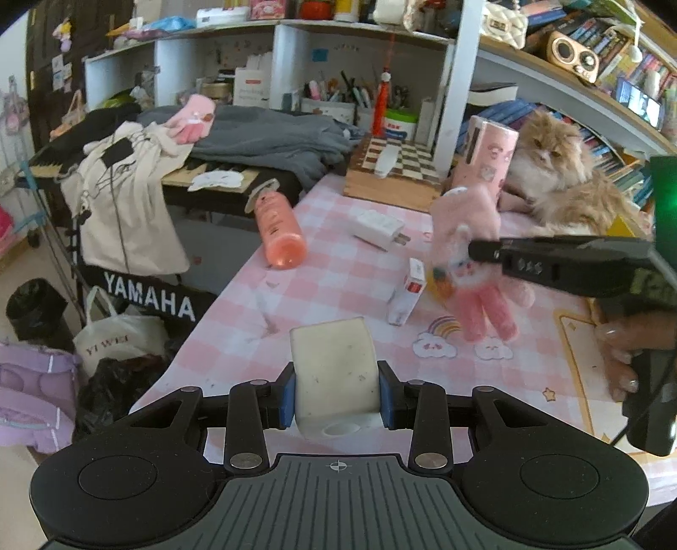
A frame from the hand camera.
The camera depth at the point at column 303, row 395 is 12.2 centimetres.
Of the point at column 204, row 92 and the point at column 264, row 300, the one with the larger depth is the point at column 204, row 92.
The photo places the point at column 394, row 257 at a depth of 35.9 centimetres.
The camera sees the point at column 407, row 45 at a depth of 66.1 centimetres.
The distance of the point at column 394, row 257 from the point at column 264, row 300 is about 15.9 centimetres.
